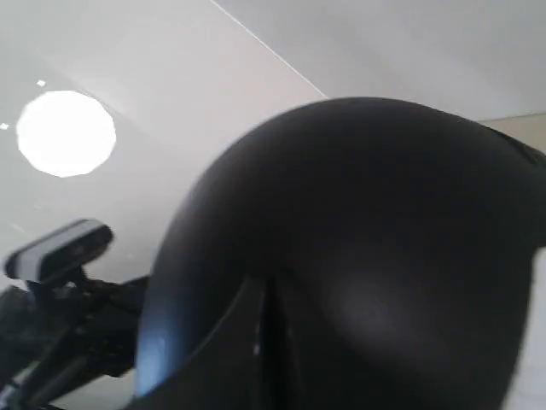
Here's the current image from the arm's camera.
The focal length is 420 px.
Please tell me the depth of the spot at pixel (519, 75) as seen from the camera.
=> Approx. 0.591 metres.
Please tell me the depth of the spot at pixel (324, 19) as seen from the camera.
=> Approx. 0.714 metres.
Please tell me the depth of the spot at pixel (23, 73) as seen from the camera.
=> Approx. 0.737 metres.
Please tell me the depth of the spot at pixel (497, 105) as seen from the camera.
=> Approx. 0.670 metres.
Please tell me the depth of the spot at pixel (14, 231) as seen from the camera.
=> Approx. 0.784 metres.
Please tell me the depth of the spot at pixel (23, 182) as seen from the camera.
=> Approx. 0.772 metres.
